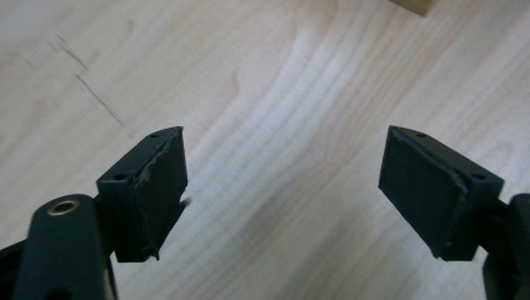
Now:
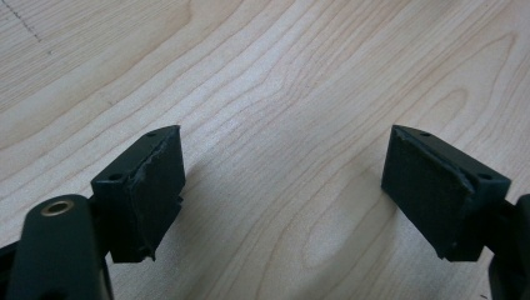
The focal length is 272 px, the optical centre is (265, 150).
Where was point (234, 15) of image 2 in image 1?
[275, 82]
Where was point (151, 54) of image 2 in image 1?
[209, 130]
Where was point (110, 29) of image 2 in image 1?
[173, 108]
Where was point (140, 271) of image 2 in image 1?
out of view
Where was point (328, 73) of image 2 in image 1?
[366, 137]
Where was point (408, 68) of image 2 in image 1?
[446, 124]
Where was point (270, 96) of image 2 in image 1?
[315, 166]
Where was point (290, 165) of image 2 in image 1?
[337, 233]
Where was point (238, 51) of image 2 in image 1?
[282, 121]
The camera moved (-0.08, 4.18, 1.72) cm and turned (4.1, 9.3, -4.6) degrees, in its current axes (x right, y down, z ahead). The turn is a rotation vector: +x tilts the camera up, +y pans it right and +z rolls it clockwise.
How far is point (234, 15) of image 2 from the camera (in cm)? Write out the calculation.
Match in image 1: (275, 82)
Lens distortion: small
With the camera's turn undone = (275, 82) rotated by (-4.1, -9.3, 4.6) degrees = (235, 101)
Disparity in y = 101 − 15 = 86 px
Pixels from centre = 101 − 150 = -49 px
Depth = (focal length × move down − pixels from centre × move ahead) ÷ disparity = (272 × 4.18 − (-49) × 1.72) ÷ 86 = (1136.96 − (-84.28)) ÷ 86 = 1221.24 ÷ 86 = 14.2 cm
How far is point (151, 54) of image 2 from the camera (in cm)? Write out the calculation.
Match in image 1: (209, 130)
Lens distortion: small
With the camera's turn undone = (209, 130) rotated by (-4.1, -9.3, 4.6) degrees = (162, 143)
Disparity in y = 143 − 54 = 89 px
Pixels from centre = 143 − 150 = -7 px
Depth = (focal length × move down − pixels from centre × move ahead) ÷ disparity = (272 × 4.18 − (-7) × 1.72) ÷ 89 = (1136.96 − (-12.04)) ÷ 89 = 1149 ÷ 89 = 12.9 cm
